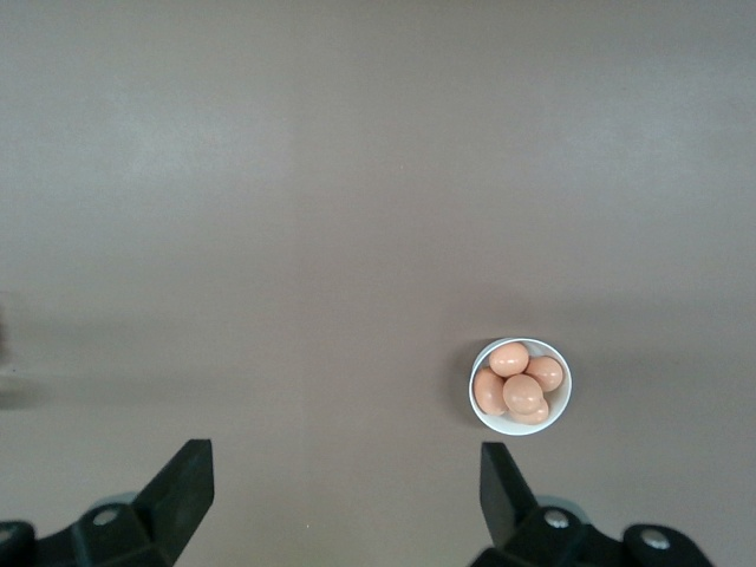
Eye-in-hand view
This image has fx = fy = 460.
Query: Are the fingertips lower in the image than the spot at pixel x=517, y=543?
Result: no
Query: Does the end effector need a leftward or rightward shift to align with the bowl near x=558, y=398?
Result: right
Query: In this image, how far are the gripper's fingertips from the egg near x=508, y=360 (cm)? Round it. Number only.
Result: 38
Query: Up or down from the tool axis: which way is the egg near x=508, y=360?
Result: down
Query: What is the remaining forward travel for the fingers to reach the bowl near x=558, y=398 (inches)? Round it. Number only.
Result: 14
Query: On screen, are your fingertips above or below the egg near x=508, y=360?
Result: below
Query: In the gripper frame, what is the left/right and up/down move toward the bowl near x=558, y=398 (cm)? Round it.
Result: 22 right, then 11 down
